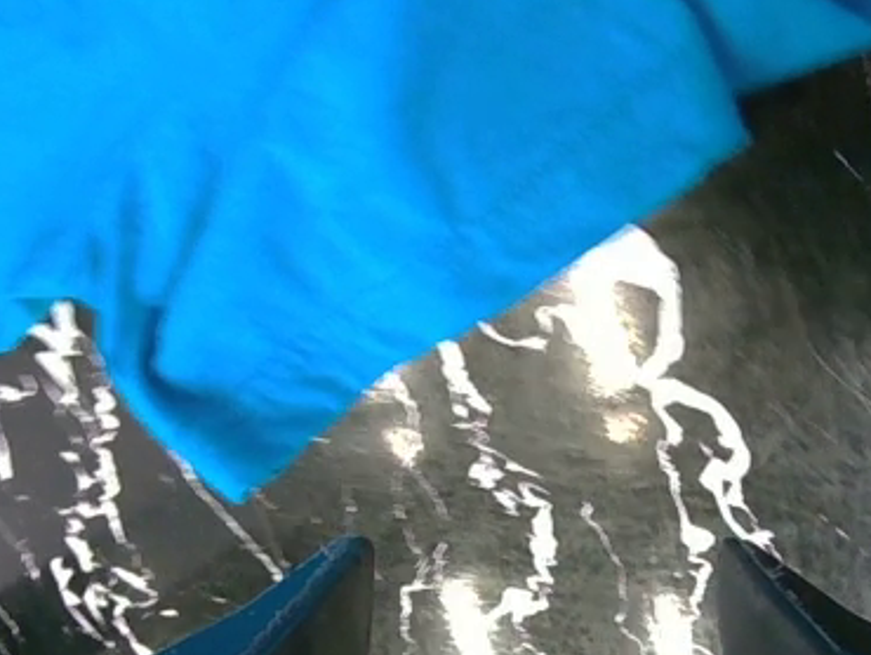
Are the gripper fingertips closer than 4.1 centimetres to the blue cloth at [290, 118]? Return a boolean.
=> false
